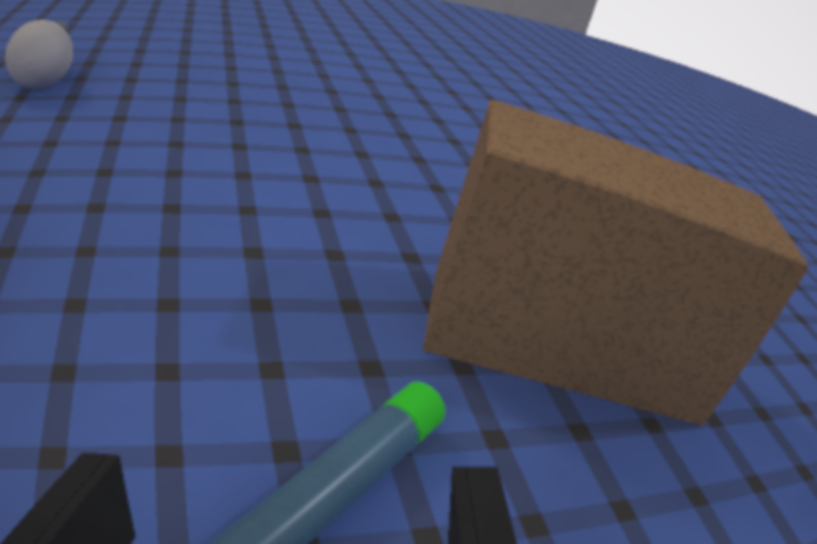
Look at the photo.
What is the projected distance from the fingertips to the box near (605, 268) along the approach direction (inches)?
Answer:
3.4 in
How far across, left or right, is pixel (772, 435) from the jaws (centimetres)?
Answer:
14.4 cm to the right
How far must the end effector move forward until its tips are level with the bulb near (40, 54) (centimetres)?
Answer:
21.0 cm
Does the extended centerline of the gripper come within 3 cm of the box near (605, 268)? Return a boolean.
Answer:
False
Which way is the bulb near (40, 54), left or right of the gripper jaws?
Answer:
Left
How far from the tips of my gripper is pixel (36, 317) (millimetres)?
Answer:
119 mm
